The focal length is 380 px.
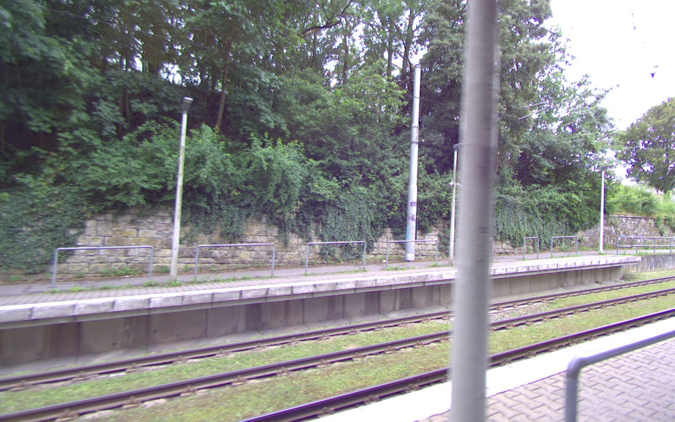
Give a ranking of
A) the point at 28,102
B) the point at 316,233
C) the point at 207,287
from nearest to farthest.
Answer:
the point at 207,287
the point at 28,102
the point at 316,233

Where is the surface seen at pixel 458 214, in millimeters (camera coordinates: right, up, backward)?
(365, -10, -1123)

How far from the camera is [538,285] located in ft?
48.5

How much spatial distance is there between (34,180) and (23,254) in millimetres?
1886

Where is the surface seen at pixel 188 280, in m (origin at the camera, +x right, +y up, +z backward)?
(-3.77, -1.70, -9.62)

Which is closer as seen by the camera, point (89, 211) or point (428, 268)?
point (89, 211)

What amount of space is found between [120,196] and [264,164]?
4231 millimetres

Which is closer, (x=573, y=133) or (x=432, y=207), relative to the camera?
(x=432, y=207)

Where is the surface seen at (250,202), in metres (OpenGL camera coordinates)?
(-2.80, 0.25, -12.33)

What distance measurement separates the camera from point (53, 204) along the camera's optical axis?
9982mm

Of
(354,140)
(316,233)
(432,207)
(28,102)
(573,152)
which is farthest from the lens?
(573,152)

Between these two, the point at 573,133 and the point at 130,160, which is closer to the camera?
the point at 130,160

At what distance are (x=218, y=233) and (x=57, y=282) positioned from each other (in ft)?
13.4

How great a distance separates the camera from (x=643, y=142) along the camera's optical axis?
39.0 metres

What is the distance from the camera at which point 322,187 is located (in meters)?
13.3

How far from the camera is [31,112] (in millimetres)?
10172

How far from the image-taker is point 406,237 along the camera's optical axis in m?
14.5

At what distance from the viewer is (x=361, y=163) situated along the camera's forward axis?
1621cm

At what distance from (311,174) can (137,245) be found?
5789 millimetres

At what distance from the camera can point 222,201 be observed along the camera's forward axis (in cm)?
1195

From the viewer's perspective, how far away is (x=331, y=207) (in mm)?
13783

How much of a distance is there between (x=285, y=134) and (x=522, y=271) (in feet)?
32.1

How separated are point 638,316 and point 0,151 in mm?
18912
